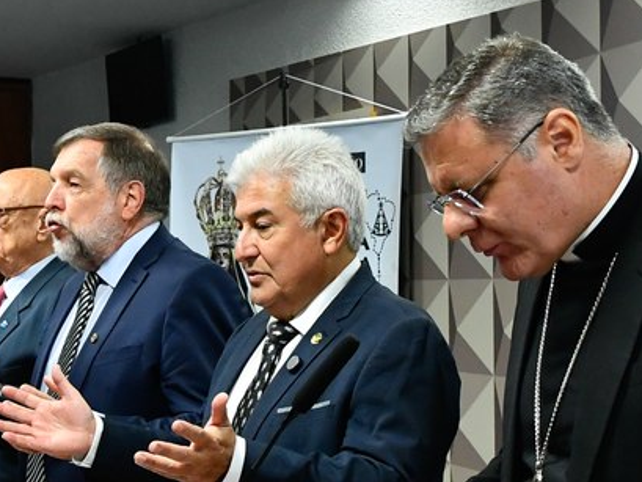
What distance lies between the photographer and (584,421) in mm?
1539

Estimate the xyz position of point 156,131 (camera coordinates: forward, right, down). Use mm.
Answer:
(6334, -788, -526)

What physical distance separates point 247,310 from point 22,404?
0.65 m

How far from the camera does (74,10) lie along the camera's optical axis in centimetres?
580

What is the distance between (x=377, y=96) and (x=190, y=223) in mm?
1003

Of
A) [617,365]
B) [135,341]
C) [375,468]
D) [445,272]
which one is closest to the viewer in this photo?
[617,365]

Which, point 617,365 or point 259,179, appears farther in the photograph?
point 259,179

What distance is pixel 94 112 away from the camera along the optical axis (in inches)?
275

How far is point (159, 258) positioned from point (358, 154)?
192 centimetres

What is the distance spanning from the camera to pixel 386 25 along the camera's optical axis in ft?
16.1

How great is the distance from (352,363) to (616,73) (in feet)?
6.58

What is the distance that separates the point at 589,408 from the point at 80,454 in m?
0.96

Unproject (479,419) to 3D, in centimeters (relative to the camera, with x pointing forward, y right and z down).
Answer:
(432, 51, 58)

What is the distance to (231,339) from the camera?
251cm

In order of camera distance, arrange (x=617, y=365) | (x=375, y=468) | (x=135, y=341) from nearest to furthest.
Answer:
1. (x=617, y=365)
2. (x=375, y=468)
3. (x=135, y=341)

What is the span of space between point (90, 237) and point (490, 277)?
5.71 ft

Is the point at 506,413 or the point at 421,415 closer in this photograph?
the point at 506,413

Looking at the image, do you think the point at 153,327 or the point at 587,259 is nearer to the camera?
the point at 587,259

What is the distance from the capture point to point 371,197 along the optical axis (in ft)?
15.3

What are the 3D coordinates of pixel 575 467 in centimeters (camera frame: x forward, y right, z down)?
(154, 29, 26)

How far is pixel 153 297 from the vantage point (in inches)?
108

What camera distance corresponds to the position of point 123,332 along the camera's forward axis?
274 cm

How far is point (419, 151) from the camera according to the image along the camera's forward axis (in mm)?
1733
